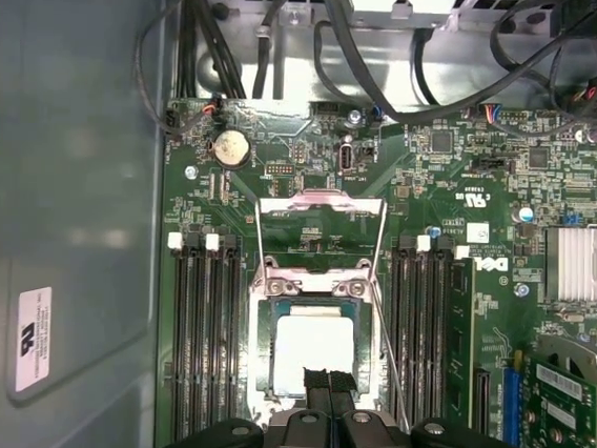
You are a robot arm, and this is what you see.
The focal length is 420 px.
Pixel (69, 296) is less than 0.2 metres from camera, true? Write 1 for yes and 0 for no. 1
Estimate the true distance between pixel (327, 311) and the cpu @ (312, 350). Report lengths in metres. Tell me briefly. Approximately 0.023 metres.
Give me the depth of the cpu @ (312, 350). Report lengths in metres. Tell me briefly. I'd estimate 0.233 metres.
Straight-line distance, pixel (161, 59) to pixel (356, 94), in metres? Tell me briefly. Somewhere around 0.118 metres.
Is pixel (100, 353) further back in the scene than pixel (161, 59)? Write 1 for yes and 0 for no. 0
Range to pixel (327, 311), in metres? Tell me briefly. Pixel (327, 311) sits about 0.235 metres away.
